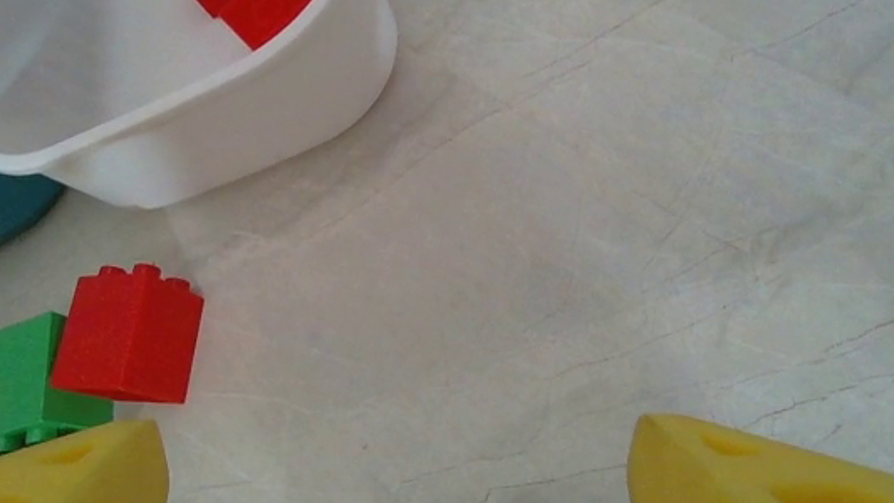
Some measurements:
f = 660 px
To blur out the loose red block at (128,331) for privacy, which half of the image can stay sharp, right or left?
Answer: right
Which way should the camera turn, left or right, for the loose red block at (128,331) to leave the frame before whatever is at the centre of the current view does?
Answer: right
